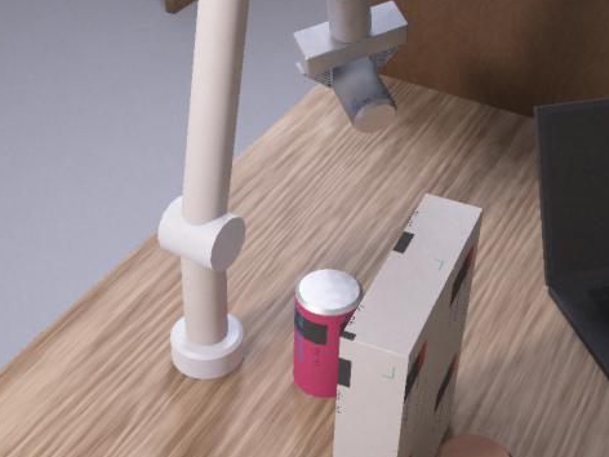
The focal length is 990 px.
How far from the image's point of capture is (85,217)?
2.35 meters

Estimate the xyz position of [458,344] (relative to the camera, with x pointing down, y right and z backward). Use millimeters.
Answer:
(106, 141, -899)

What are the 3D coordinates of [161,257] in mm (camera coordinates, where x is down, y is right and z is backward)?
(34, -167, -1179)

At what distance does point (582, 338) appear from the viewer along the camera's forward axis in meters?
1.07

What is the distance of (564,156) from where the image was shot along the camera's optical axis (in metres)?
1.11

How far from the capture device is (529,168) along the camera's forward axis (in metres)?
1.35

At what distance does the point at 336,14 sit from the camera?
1.01m

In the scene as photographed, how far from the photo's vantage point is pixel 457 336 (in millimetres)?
878

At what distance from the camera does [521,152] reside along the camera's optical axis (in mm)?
1378

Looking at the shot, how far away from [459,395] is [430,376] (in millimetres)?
232

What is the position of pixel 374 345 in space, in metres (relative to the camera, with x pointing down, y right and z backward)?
(0.082, 0.049, -0.693)

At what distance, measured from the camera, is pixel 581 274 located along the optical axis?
3.747 ft

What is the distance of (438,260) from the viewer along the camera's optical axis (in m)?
0.77
